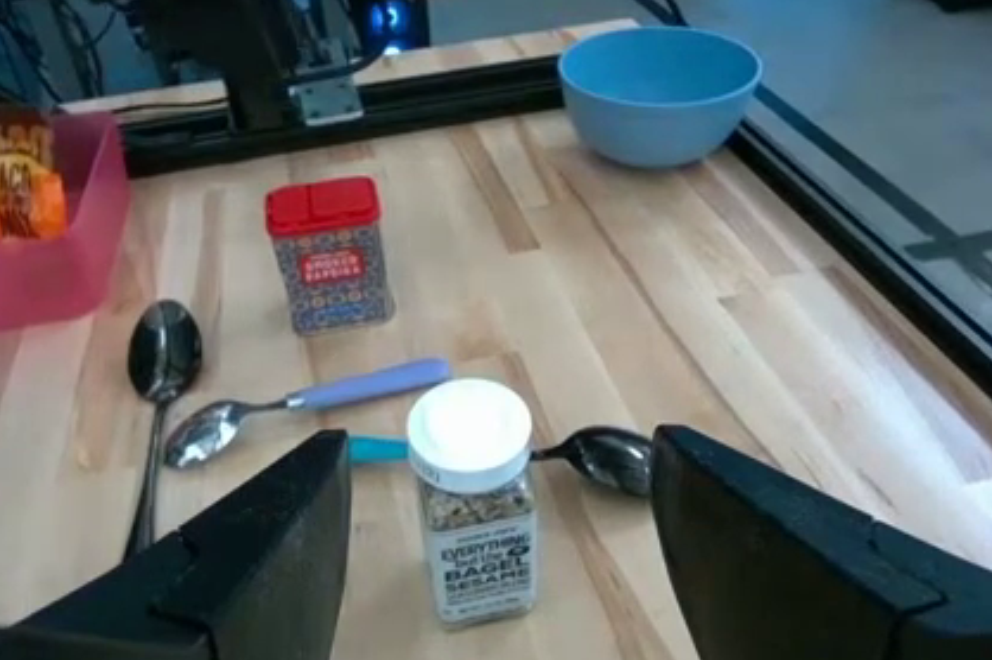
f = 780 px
Q1. Given a maximum jaw aperture of 0.06 meters, is the jar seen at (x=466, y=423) narrow enough to be grasped between the jaws?
A1. Yes.

Q2. In this gripper camera view, is the container seen at (x=319, y=214) narrow enough to fit between fingers that open to 0.11 meters?
A2. Yes.

Q3. Please state whether the jar is down or up from the container seen at (x=319, y=214) in the image frame.
A3. Down.

Q4. With respect to the camera, is the container seen at (x=319, y=214) moved farther or closer when it's brought to the jar?
A4. Closer.

Q5. With the wrist camera held in place, toward which side should the container seen at (x=319, y=214) be moved to centre it horizontally in the image?
A5. Right.

